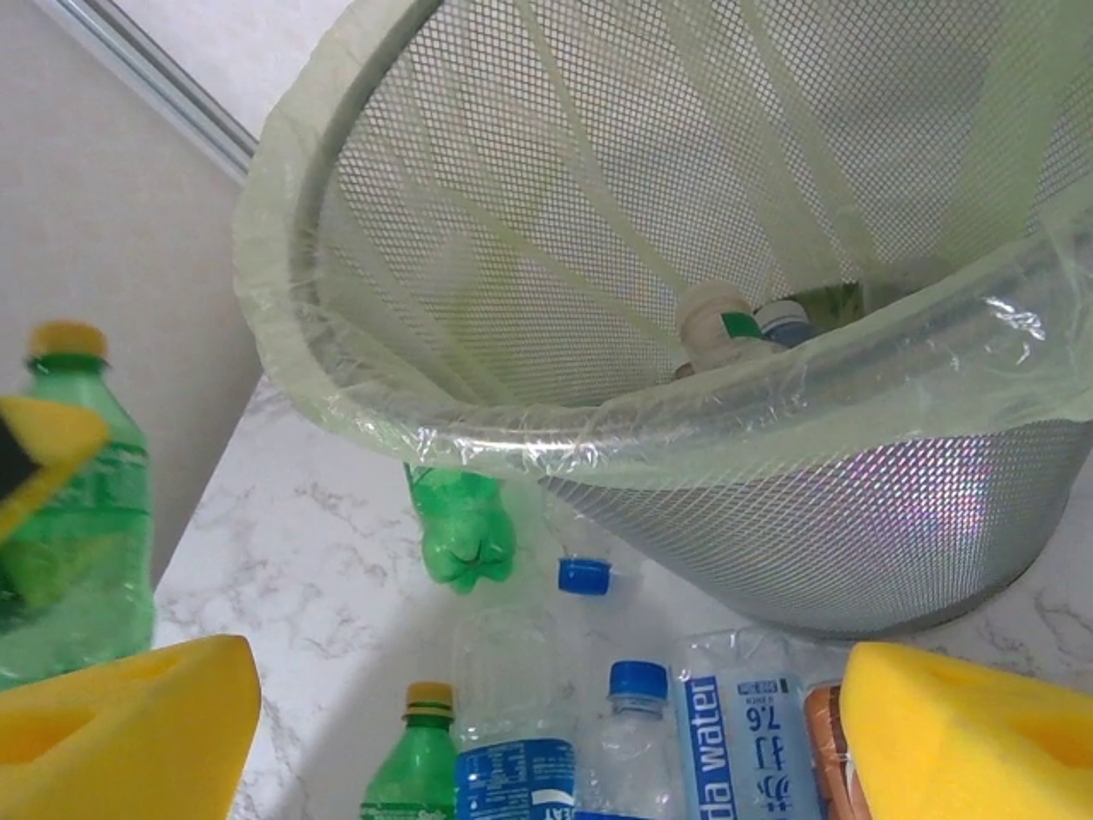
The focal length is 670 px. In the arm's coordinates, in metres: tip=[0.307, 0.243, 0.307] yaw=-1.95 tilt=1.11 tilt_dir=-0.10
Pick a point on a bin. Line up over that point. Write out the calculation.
Bin: pixel (342, 359)
Spot straight below the gripper: (860, 817)
Error right in the image ~ -0.062 m
Error up in the image ~ 0.084 m
Image right, in the arm's axes = (cos(yaw), sin(yaw)) = (cos(-1.95), sin(-1.95)) = (-0.370, -0.929)
Image up, in the arm's axes = (-sin(yaw), cos(yaw)) = (0.929, -0.370)
Move = error right * image right + error up * image up = -0.062 * (-0.370, -0.929) + 0.084 * (0.929, -0.370) = (0.101, 0.027) m
Goal = tip + move = (0.307, 0.243) + (0.101, 0.027) = (0.408, 0.270) m
Distance to move = sqrt(0.101**2 + 0.027**2) = 0.105 m
Lined up to begin with (within 0.02 m)? 0.105 >= 0.02, so no
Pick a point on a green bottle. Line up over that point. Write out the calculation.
Green bottle: pixel (77, 496)
Spot straight below the gripper: (860, 817)
Error right in the image ~ -0.229 m
Error up in the image ~ 0.098 m
Image right, in the arm's axes = (cos(yaw), sin(yaw)) = (cos(-1.95), sin(-1.95)) = (-0.370, -0.929)
Image up, in the arm's axes = (-sin(yaw), cos(yaw)) = (0.929, -0.370)
Move = error right * image right + error up * image up = -0.229 * (-0.370, -0.929) + 0.098 * (0.929, -0.370) = (0.176, 0.176) m
Goal = tip + move = (0.307, 0.243) + (0.176, 0.176) = (0.483, 0.419) m
Distance to move = sqrt(0.176**2 + 0.176**2) = 0.249 m
Lined up to begin with (within 0.02 m)? 0.249 >= 0.02, so no
